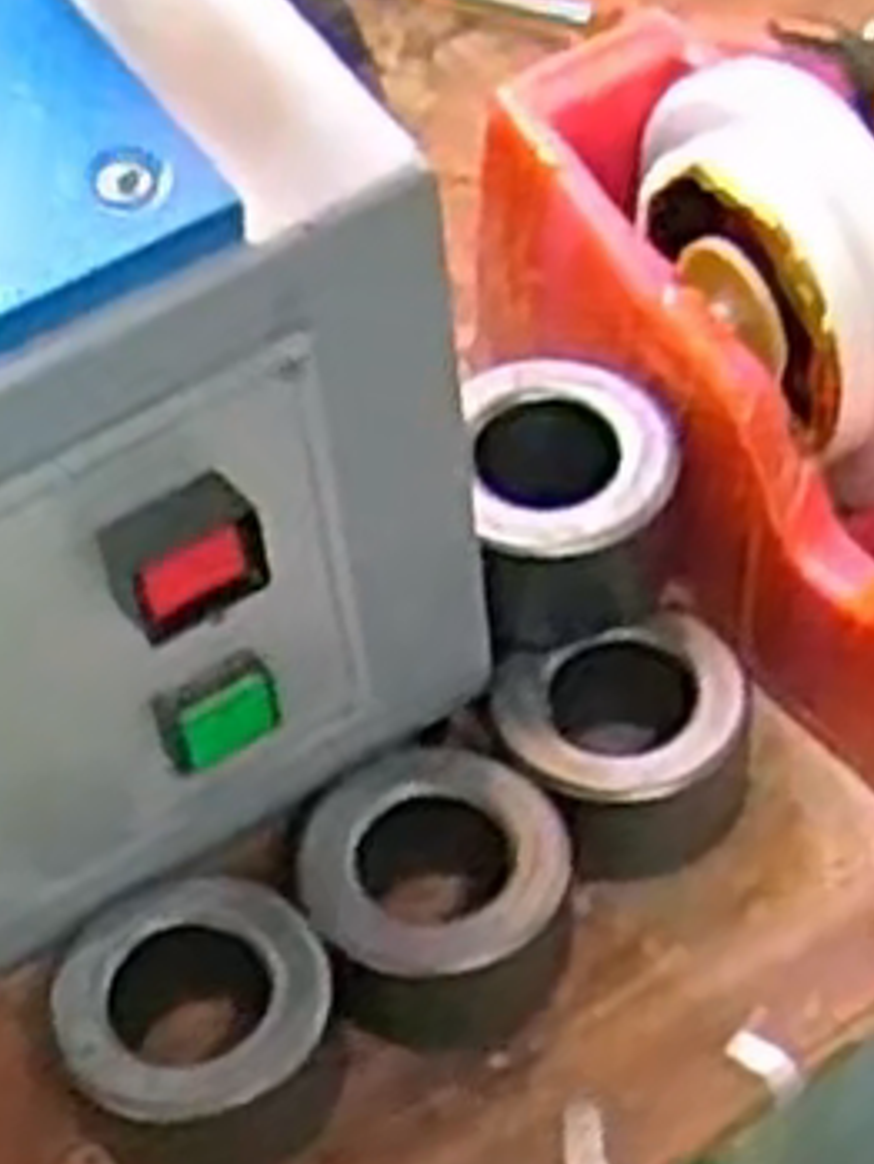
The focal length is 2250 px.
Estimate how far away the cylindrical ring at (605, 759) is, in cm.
54.1
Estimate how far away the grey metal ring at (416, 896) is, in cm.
51.6
